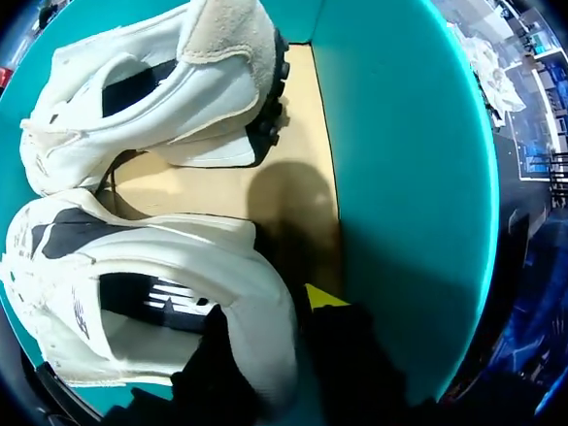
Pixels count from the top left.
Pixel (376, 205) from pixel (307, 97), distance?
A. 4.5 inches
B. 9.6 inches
A
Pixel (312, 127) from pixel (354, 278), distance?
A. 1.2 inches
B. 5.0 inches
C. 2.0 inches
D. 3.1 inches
B
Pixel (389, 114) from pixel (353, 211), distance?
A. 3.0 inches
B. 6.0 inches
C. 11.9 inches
A
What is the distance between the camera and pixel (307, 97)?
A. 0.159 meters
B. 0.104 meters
A
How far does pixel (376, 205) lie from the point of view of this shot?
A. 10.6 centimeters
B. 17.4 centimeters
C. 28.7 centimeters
A
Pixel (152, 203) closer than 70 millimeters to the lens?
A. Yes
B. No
B
